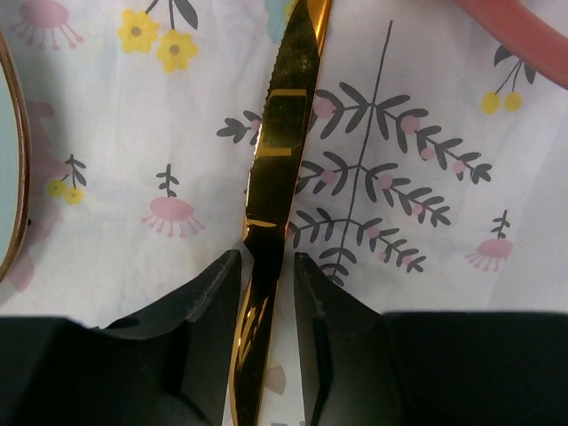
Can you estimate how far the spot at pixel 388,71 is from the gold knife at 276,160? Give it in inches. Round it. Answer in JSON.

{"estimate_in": 2}

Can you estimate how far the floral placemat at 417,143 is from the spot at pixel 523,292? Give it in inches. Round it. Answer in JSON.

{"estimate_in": 4}

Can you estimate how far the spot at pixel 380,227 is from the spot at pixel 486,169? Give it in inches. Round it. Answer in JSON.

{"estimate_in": 2}

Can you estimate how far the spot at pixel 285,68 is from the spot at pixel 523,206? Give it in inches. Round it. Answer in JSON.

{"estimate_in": 5}

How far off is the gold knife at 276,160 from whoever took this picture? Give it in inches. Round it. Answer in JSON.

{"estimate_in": 5}

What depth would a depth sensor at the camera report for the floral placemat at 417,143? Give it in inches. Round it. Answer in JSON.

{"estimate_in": 5}

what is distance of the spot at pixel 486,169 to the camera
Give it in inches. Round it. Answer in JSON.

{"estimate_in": 6}

